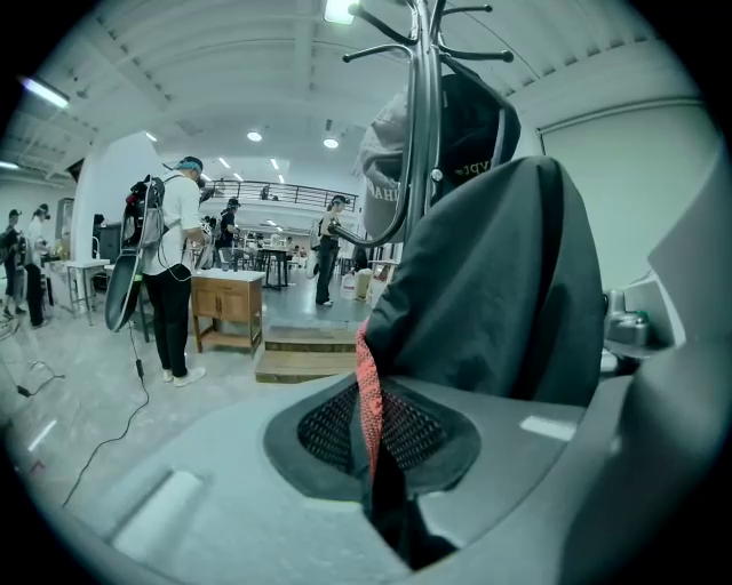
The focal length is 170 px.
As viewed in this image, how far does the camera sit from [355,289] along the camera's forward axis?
10.148 feet

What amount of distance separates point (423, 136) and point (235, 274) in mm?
1810

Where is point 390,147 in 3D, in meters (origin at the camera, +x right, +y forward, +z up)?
(0.036, 0.204, 0.201)

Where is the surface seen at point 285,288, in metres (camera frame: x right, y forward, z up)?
(-1.545, 3.168, 0.008)

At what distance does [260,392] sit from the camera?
1061 millimetres

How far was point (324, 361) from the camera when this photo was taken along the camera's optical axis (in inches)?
58.14

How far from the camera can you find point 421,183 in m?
0.155

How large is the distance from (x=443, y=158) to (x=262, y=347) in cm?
196.7

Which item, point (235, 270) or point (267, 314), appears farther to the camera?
point (267, 314)

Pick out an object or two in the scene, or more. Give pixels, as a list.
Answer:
- garment (502, 286)

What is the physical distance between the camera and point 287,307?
2286 millimetres

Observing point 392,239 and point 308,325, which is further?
point 308,325

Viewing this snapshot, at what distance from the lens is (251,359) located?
1390mm

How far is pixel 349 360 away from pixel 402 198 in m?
1.593

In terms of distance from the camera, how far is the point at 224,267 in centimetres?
148.8

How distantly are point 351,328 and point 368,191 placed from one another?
1.850m

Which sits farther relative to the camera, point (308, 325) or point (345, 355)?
point (308, 325)

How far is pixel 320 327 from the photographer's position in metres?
1.904
